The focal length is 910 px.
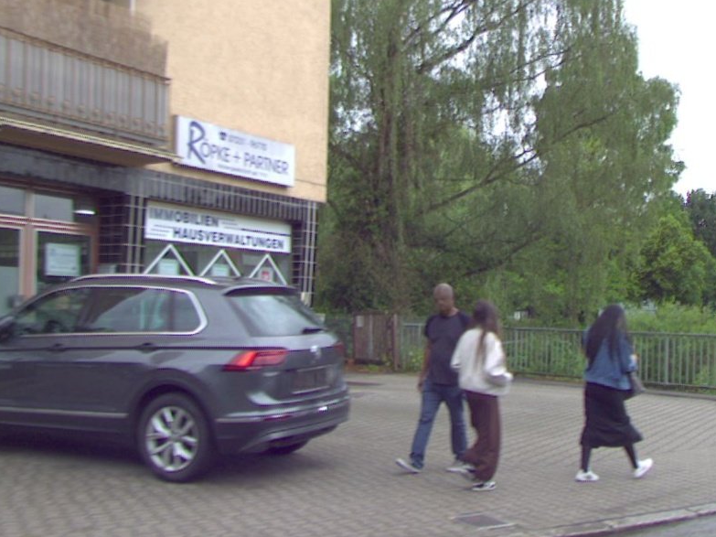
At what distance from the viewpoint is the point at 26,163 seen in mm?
10886

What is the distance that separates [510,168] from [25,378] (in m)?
22.2

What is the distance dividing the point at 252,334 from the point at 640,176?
23.0 meters

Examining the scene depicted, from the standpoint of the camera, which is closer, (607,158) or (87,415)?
(87,415)

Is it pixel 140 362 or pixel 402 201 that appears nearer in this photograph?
pixel 140 362

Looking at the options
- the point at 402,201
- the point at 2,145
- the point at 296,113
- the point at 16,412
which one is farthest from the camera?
the point at 402,201

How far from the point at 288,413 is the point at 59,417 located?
6.83ft

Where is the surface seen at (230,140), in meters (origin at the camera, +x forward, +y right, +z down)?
(13.62, -1.89, -1.82)

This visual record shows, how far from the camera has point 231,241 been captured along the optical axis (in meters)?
14.2

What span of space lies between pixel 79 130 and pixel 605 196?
2003 cm

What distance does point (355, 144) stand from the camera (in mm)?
25897

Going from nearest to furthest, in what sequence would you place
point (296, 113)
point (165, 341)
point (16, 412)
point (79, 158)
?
point (165, 341) < point (16, 412) < point (79, 158) < point (296, 113)

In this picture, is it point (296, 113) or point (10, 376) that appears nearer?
point (10, 376)

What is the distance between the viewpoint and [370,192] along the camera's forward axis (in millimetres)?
26618

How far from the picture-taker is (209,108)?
43.9 feet

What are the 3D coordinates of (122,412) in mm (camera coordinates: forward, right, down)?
(7376, -1903, 1126)

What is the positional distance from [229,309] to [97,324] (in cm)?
134

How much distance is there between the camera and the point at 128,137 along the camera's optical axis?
11473mm

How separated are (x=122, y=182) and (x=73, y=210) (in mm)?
2633

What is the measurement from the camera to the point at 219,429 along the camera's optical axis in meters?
7.12

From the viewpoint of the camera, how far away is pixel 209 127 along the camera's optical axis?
43.4ft

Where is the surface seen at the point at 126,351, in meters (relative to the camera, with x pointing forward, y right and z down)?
(7.53, -1.91, 0.67)

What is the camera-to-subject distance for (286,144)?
14.7 m
